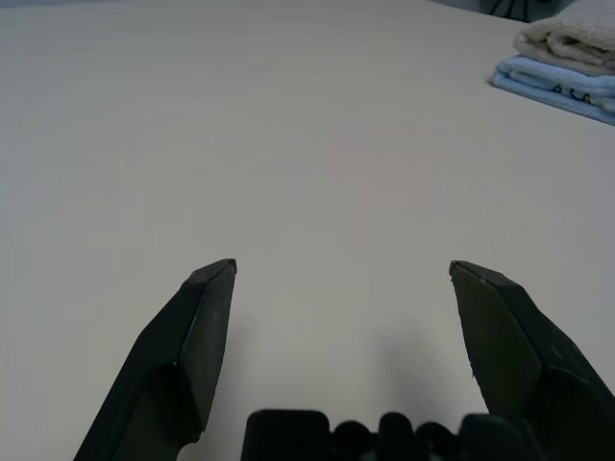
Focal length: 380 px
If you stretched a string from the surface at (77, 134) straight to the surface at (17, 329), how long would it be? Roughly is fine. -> roughly 19 centimeters
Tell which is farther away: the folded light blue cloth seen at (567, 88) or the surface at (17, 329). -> the folded light blue cloth seen at (567, 88)
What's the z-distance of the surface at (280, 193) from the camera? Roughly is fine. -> roughly 27 centimeters
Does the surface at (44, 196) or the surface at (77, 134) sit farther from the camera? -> the surface at (77, 134)
